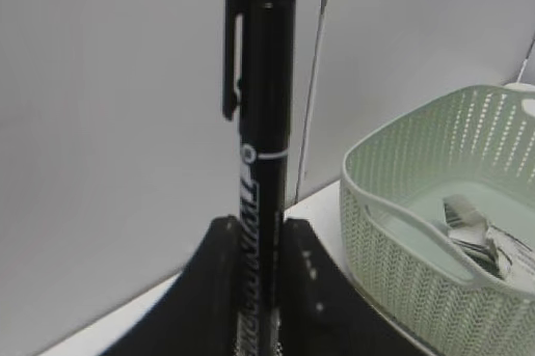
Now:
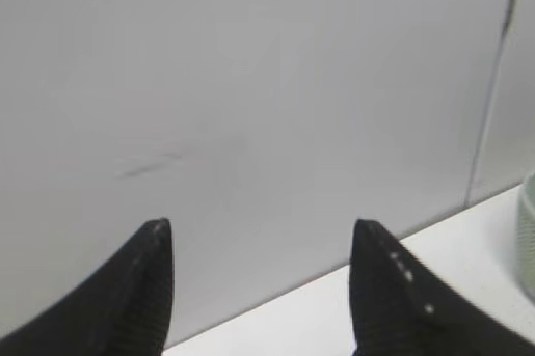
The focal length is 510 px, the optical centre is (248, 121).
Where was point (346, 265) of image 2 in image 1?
[176, 274]
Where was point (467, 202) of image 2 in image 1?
[298, 196]
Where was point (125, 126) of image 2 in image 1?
out of view
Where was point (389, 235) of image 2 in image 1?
on the gripper
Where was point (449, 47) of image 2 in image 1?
hidden
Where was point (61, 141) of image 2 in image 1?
out of view
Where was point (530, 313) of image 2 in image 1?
hidden
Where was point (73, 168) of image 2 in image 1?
out of view
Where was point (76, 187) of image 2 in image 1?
out of view
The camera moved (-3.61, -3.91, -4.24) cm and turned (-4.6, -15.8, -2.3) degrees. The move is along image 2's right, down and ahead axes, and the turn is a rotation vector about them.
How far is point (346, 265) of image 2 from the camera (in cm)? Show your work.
In image 1: (176, 274)
Lens distortion: small
With the camera's turn undone = (176, 274) rotated by (4.6, 15.8, 2.3) degrees = (312, 230)
Shift in y = 230 − 265 = -35 px
Pixels from centre = 230 − 121 = 109 px
Depth = (focal length × move down − pixels from centre × move ahead) ÷ shift = (510 × (-3.91) − 109 × (-4.24)) ÷ (-35) = (-1994.1 − (-462.16)) ÷ (-35) = -1531.94 ÷ (-35) = 43.8 cm
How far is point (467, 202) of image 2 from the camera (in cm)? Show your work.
In image 1: (298, 196)
Lens distortion: small
With the camera's turn undone = (298, 196) rotated by (4.6, 15.8, 2.3) degrees = (444, 163)
Shift in y = 163 − 202 = -39 px
Pixels from centre = 163 − 121 = 42 px
Depth = (focal length × move down − pixels from centre × move ahead) ÷ shift = (510 × (-3.91) − 42 × (-4.24)) ÷ (-39) = (-1994.1 − (-178.08)) ÷ (-39) = -1816.02 ÷ (-39) = 46.6 cm
